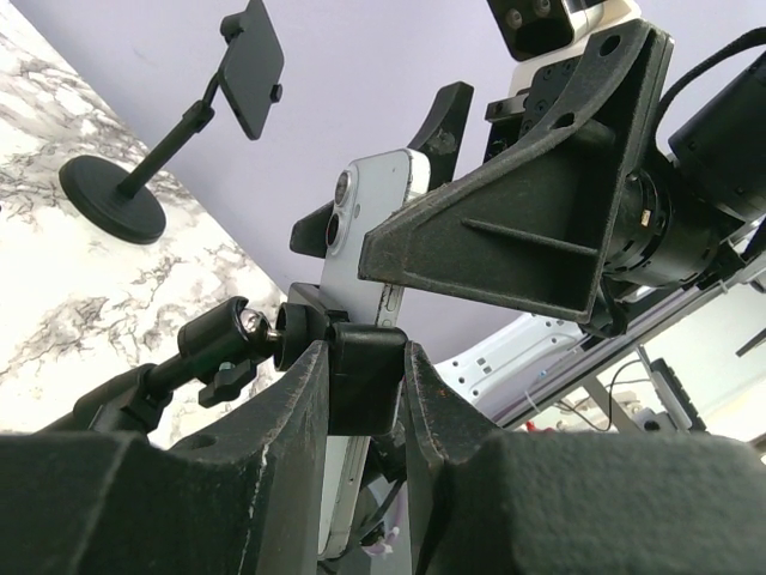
the phone seen at (376, 185) depth along approach from the jaw tips (millimeters) ... 56
the phone seen at (376, 185) lateral displacement from the gripper axis (millimeters; count right as positive) ... +3
